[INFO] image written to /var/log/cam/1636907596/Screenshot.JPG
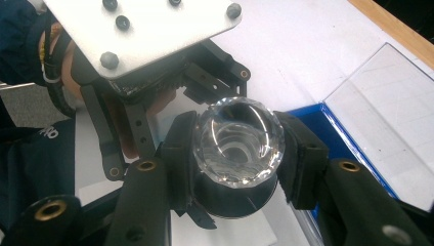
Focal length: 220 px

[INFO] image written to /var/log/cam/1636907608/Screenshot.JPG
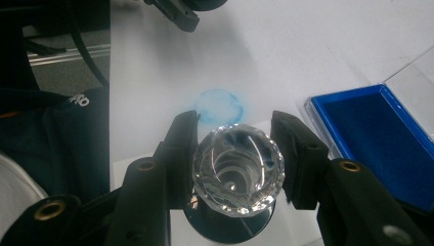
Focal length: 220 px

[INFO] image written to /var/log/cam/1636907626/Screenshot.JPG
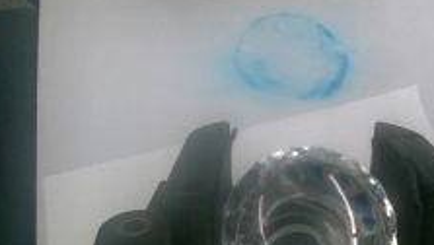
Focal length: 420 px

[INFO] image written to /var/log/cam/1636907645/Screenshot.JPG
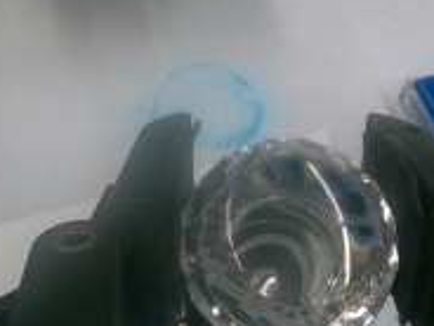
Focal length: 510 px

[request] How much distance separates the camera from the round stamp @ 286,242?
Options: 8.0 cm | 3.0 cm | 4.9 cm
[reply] 8.0 cm
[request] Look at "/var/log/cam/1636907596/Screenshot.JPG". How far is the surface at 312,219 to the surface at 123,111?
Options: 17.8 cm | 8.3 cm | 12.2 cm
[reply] 17.8 cm
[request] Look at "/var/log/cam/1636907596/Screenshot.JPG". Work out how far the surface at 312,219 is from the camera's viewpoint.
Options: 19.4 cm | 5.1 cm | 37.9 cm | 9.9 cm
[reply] 19.4 cm
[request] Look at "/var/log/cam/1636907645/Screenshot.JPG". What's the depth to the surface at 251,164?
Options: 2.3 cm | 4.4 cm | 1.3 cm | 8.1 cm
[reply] 8.1 cm
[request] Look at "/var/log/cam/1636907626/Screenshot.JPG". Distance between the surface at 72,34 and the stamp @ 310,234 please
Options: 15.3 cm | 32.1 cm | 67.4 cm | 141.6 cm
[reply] 15.3 cm
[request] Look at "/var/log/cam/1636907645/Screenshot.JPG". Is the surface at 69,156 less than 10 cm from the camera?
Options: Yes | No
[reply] No
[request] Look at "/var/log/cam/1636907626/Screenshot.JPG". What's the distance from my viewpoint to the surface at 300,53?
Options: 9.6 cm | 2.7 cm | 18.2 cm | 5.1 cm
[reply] 18.2 cm
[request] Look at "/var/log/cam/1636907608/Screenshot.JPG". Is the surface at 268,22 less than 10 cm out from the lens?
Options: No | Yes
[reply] No
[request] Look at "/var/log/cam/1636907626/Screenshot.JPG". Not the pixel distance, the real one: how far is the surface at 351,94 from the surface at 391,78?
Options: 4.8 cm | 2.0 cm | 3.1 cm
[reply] 2.0 cm
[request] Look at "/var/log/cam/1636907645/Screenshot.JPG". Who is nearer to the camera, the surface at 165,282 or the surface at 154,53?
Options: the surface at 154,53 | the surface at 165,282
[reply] the surface at 165,282
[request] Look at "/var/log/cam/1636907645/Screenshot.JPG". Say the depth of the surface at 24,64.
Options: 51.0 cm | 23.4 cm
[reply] 23.4 cm
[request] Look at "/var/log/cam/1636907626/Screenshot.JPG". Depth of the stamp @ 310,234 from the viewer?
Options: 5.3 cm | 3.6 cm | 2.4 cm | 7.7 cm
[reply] 7.7 cm
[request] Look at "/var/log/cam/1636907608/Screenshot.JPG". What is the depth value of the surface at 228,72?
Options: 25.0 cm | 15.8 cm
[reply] 25.0 cm
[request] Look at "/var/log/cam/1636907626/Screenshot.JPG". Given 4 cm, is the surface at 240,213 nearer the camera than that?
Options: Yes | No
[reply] No
